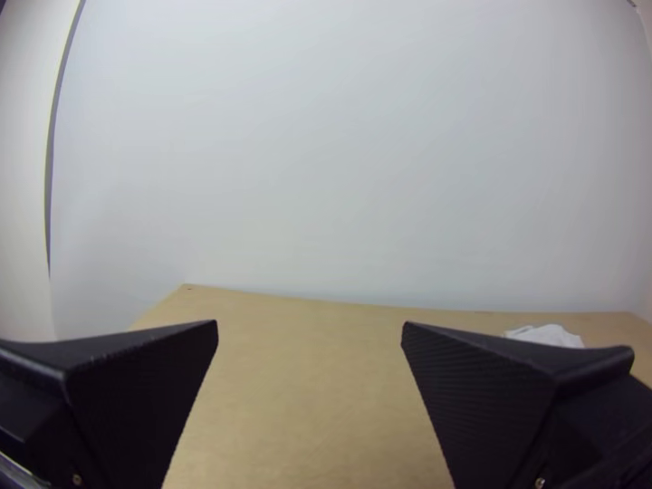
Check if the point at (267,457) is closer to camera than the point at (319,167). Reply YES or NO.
YES
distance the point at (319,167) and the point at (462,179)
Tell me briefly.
The distance separating the point at (319,167) and the point at (462,179) is roughly 27.4 centimetres.
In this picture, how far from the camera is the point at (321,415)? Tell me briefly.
In camera coordinates, the point at (321,415) has a depth of 27.1 centimetres.
